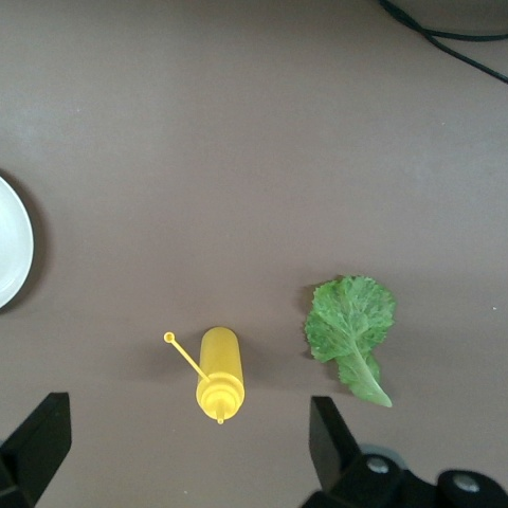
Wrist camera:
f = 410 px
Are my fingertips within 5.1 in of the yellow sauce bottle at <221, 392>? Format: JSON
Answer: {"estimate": false}
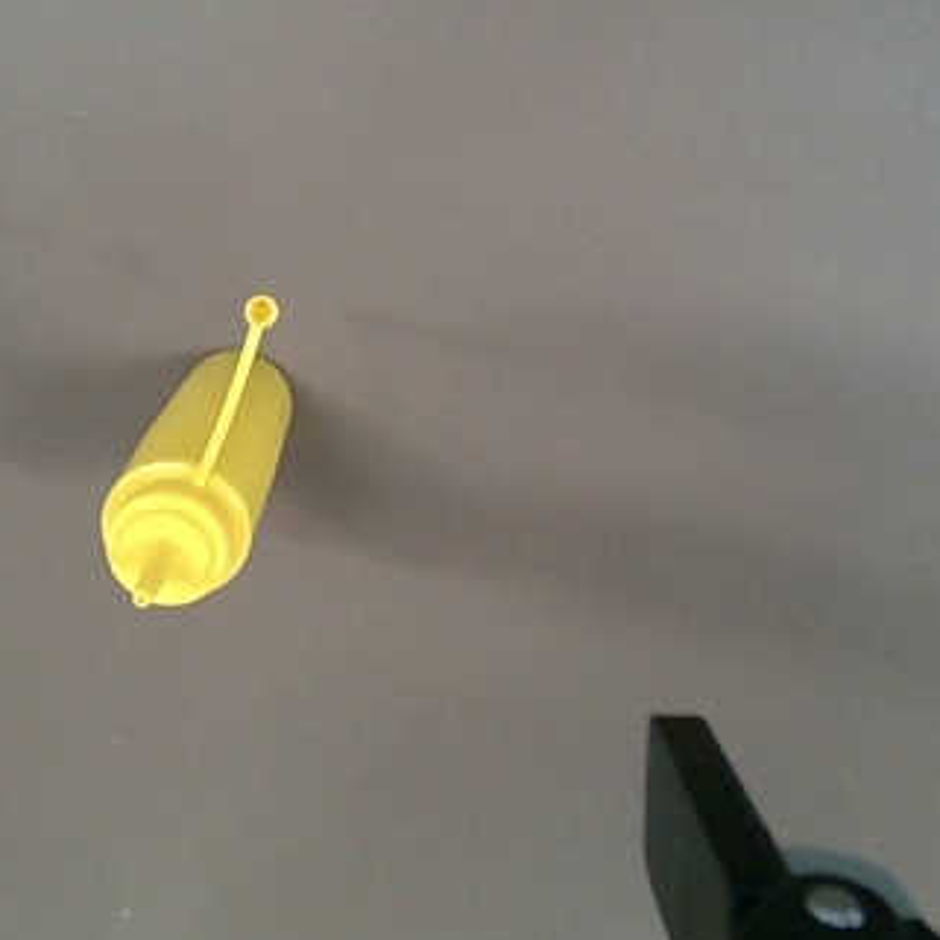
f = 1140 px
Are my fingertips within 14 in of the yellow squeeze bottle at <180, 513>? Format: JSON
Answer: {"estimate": true}
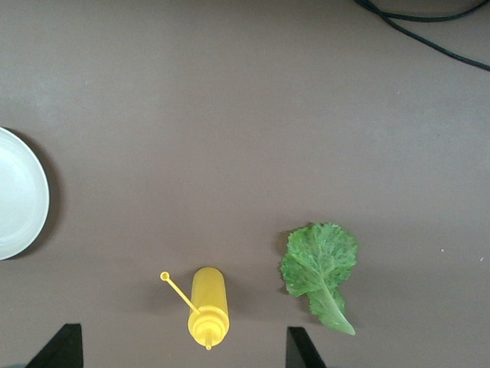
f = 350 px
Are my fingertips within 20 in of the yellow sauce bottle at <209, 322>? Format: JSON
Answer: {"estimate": true}
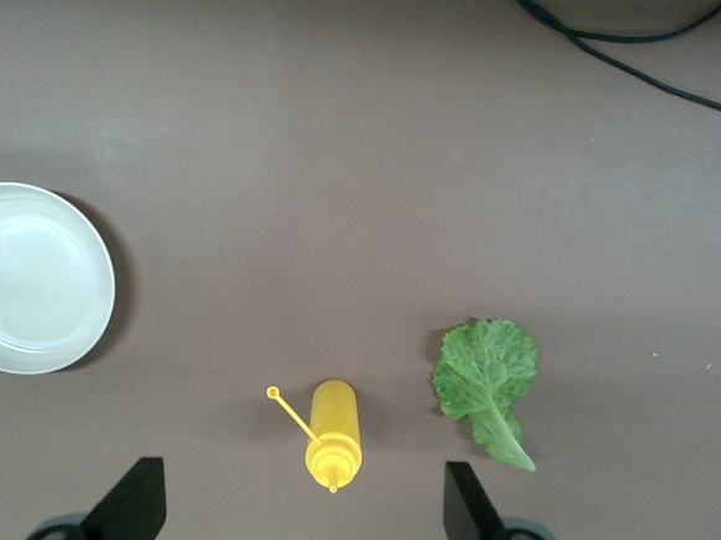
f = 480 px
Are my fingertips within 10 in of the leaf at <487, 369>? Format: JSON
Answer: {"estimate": false}
